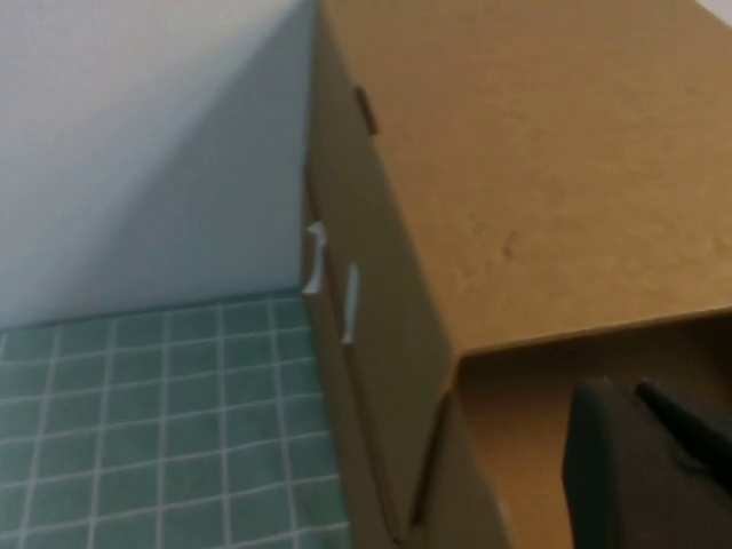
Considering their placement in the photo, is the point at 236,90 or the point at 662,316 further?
the point at 236,90

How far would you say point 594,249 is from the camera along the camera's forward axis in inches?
11.38

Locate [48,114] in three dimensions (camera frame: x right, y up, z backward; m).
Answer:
(-0.245, 0.128, -0.538)

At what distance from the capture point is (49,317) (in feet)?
2.171

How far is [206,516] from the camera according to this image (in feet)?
1.707

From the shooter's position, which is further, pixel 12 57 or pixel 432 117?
pixel 12 57

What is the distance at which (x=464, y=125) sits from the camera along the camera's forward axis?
0.360 m

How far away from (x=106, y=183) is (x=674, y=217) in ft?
1.490

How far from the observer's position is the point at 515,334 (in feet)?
0.828

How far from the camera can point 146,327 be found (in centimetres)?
66.2

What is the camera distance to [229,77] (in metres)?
0.545

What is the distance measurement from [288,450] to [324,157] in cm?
23.7

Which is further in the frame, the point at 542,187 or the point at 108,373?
the point at 108,373

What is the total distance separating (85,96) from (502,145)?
0.347m

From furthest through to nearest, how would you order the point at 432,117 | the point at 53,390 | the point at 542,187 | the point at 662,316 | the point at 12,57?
the point at 53,390
the point at 12,57
the point at 432,117
the point at 542,187
the point at 662,316

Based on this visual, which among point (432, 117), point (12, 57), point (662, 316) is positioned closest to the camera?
point (662, 316)

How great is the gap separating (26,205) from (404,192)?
1.329 ft

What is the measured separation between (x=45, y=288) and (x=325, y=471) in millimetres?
313

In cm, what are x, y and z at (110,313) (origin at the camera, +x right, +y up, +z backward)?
(-24.8, -3.1, -67.4)

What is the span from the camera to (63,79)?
521 mm

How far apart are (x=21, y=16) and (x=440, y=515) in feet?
1.417

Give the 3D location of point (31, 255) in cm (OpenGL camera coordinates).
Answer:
(-29.7, 2.3, -61.9)

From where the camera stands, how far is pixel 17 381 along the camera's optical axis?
613mm
